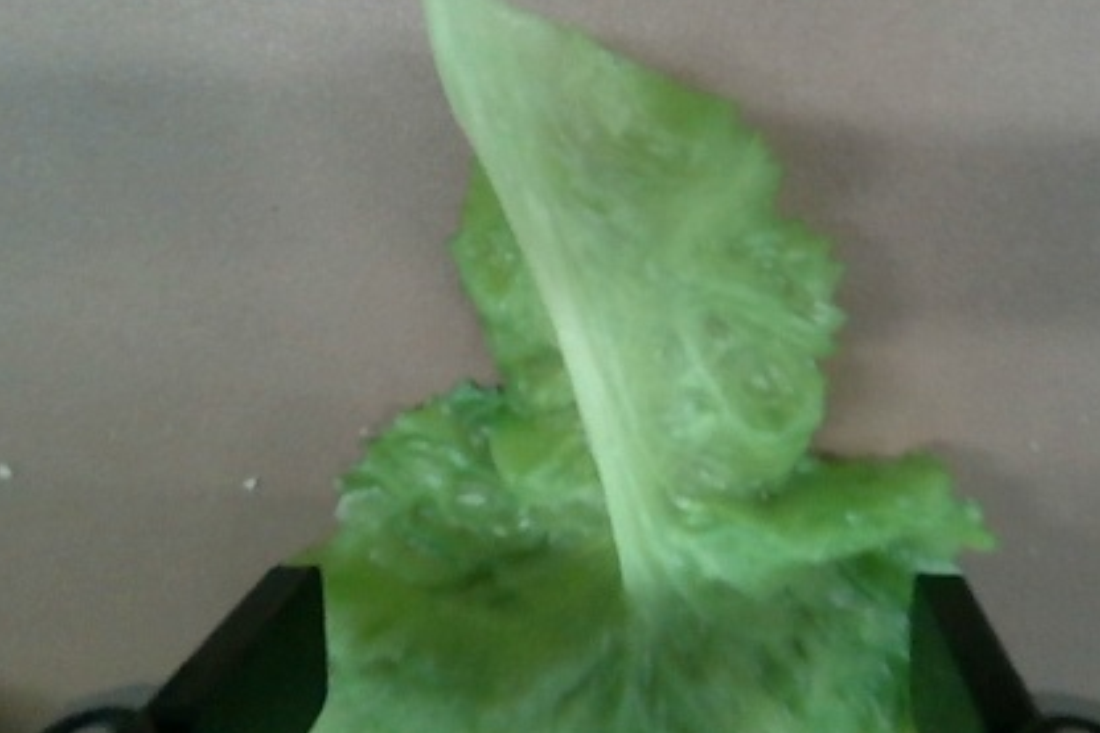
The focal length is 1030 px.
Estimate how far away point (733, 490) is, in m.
0.149
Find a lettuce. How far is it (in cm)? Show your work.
Location: (620, 609)
Edge pixels: (408, 413), (979, 525)
Size in the image = sqrt((979 - 408)**2 + (525 - 413)**2) = 582 px
Actual size ~ 9.2 cm
Depth = focal length * actual size / size in the image = 1030 * 9.2 / 582 = 16.3 cm
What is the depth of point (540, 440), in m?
0.156
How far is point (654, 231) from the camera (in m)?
0.132
